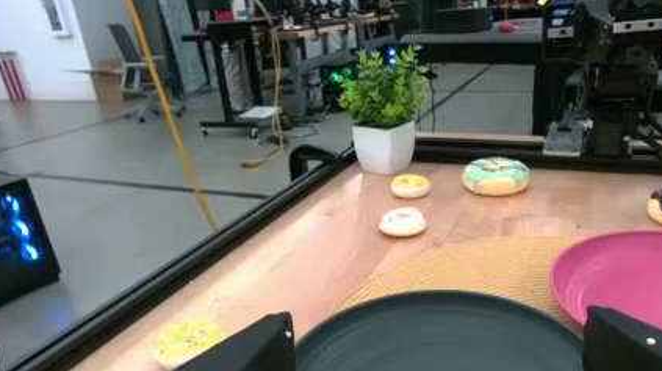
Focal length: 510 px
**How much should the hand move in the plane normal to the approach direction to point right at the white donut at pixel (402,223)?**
0.2 in to the right; 4.6 in down

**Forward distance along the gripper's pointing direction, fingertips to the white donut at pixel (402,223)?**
16.3 in

